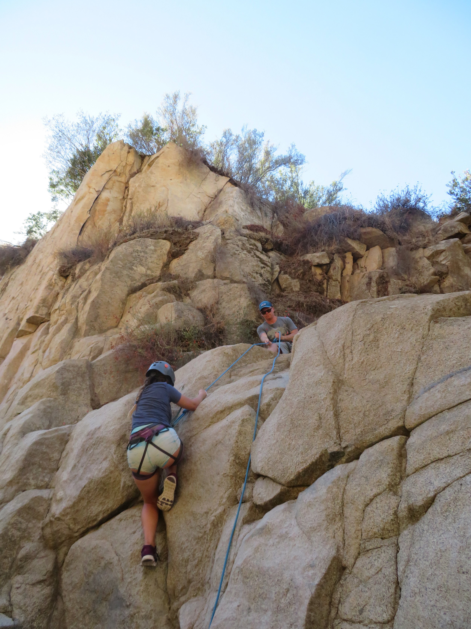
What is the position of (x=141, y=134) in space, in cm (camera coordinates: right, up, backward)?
(-374, 711, -1694)

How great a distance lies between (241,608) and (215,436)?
5.60 feet

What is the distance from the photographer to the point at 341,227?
1217 centimetres

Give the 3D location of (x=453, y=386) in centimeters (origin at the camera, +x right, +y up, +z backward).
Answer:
(168, -56, -329)

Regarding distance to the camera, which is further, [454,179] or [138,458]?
[454,179]

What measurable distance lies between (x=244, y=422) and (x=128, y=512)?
1.59 m

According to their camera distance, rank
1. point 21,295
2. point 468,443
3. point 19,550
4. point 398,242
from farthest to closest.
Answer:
point 21,295 → point 398,242 → point 19,550 → point 468,443

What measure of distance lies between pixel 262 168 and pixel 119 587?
53.2 feet

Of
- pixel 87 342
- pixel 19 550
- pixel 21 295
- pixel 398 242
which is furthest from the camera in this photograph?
pixel 21 295

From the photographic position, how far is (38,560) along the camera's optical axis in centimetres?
449

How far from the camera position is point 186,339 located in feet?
27.6

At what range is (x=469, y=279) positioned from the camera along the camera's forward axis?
1007cm

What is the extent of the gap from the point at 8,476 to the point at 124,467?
151 centimetres

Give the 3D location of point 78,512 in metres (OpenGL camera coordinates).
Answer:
(-1.70, -2.13, -4.61)

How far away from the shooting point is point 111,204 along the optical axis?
14.6 m

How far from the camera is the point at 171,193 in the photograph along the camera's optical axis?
47.7ft

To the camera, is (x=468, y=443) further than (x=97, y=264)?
No

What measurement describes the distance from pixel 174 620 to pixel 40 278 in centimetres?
1189

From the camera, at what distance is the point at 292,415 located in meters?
4.06

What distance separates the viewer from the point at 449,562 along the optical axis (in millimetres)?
2379

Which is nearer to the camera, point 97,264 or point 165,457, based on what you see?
point 165,457

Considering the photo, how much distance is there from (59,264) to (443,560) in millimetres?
12500

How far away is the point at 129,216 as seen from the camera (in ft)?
45.8
